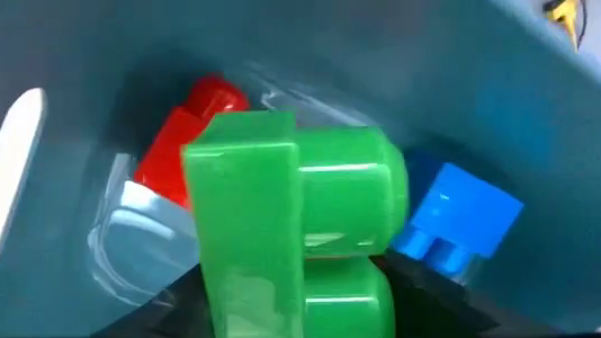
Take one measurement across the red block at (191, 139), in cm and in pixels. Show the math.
Physical span ≈ 5.8 cm
Edges: (160, 193), (226, 81)
Apparent span = √((226 - 160)² + (193 - 81)²) = 130 px
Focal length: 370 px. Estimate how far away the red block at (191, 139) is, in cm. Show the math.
Distance = focal length × physical span / apparent span = 370 × 5.8 / 130 = 16.5 cm
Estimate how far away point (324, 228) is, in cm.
7.5
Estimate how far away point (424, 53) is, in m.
0.11
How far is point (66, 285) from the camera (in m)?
0.16
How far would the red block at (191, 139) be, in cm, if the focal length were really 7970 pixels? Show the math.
Distance = focal length × physical span / apparent span = 7970 × 5.8 / 130 = 355.6 cm
